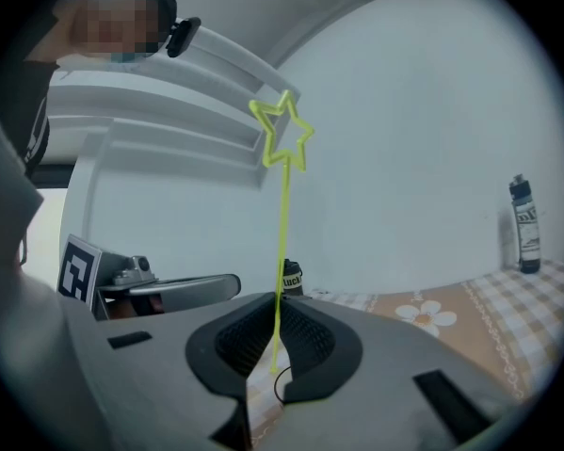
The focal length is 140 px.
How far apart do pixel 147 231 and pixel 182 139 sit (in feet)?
1.935

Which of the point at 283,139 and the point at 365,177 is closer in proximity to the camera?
the point at 365,177

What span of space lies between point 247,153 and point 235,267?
2.733 feet

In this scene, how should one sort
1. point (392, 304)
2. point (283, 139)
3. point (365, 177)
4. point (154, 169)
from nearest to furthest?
point (392, 304) → point (365, 177) → point (154, 169) → point (283, 139)

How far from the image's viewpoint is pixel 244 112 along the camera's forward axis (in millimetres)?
751

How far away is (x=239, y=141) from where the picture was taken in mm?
963

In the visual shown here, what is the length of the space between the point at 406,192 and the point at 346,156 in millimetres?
285

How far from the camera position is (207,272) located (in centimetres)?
64.5

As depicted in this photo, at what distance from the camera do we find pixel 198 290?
0.353 ft

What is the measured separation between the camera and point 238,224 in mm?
825

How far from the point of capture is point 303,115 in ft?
2.273

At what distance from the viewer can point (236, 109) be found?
0.752 m

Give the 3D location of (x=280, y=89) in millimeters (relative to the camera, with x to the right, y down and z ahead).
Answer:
(-5, -810, 651)

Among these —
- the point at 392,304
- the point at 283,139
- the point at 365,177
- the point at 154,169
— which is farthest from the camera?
the point at 283,139

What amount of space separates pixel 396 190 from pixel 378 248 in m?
0.222

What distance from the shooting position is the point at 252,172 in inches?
38.99

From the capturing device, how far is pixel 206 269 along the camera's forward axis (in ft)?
2.116

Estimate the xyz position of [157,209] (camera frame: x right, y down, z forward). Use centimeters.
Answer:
(-59.8, -7.5, 54.7)

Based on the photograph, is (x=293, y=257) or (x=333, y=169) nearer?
(x=333, y=169)

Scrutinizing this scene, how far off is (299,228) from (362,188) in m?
0.360

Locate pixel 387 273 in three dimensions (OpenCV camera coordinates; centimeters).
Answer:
(39.6, 18.1, 45.3)

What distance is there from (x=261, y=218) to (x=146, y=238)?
66.2 cm
